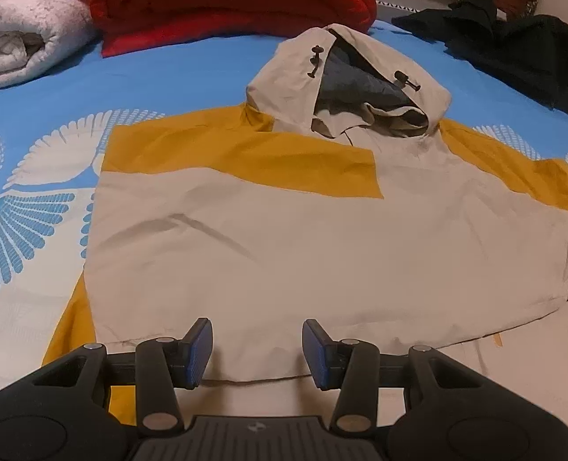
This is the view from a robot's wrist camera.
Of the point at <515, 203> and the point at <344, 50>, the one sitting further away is the point at <344, 50>.
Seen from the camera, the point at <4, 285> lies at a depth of 22.4 centimeters.
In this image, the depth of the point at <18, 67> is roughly 45.7 centimeters.
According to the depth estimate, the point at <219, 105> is 41.3 centimeters from the camera.
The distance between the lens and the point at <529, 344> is 22.3 centimeters.
